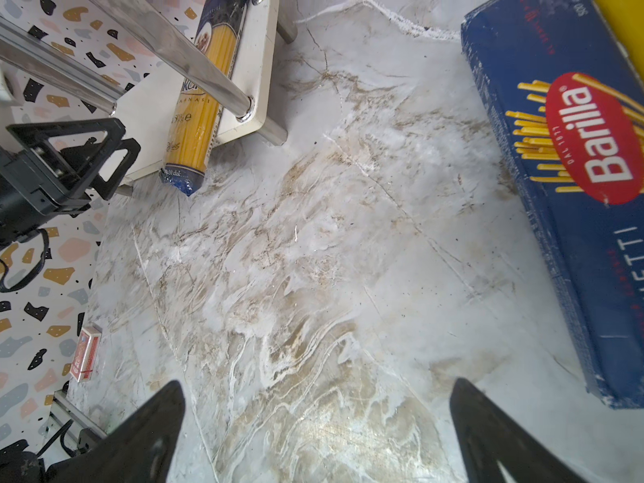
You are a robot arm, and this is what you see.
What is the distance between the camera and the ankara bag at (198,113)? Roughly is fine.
33 centimeters
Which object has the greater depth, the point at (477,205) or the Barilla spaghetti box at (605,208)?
the point at (477,205)
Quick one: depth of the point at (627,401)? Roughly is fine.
14 centimeters
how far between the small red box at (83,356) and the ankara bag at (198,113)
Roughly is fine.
53 centimeters
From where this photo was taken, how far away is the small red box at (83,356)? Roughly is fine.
54 centimeters
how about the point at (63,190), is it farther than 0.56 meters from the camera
no
